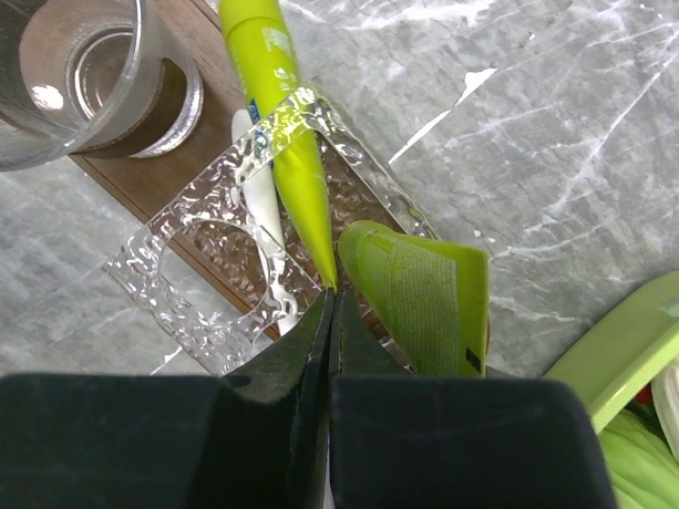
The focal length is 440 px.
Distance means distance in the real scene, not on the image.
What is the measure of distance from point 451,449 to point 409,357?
88mm

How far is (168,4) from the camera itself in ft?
0.682

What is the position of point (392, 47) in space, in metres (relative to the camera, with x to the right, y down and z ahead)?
(0.030, -0.118, 0.245)

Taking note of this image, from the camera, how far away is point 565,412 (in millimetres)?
32

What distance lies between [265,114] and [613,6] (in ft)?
0.756

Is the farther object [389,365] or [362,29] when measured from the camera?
[362,29]

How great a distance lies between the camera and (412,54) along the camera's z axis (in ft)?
0.809

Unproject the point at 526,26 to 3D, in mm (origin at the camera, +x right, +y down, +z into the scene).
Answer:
(110, -134, 249)

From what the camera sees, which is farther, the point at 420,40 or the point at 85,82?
the point at 420,40

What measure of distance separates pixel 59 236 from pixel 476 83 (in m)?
0.255

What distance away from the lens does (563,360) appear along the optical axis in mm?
273

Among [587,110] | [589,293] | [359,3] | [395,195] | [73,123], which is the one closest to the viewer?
[395,195]

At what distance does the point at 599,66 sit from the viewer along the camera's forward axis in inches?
10.12

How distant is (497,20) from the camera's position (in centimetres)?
24.7

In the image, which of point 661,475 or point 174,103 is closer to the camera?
point 174,103

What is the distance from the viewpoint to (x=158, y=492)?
29 millimetres

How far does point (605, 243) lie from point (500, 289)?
0.249 ft

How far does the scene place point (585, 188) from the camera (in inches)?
10.59

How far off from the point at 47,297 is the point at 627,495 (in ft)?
1.042

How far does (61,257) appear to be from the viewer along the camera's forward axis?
0.815 ft

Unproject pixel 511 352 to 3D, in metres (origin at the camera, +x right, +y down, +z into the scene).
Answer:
(0.113, 0.064, 0.283)

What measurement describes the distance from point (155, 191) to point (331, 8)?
0.455 feet

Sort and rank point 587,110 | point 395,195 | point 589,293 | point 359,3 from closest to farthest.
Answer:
point 395,195 < point 359,3 < point 587,110 < point 589,293
